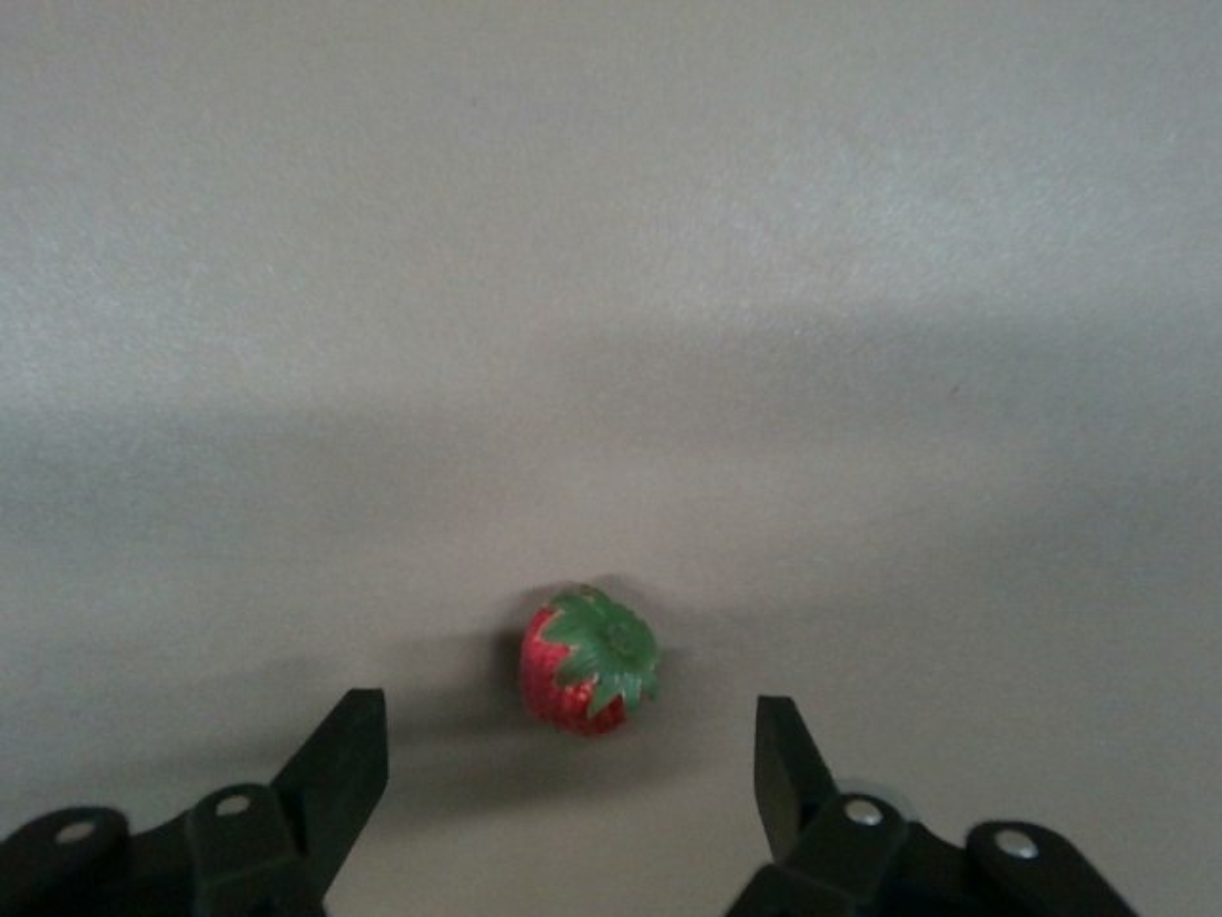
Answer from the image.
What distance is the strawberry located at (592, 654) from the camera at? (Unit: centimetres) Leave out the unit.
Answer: 15.9
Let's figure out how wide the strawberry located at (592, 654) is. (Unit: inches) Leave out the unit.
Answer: 1.2
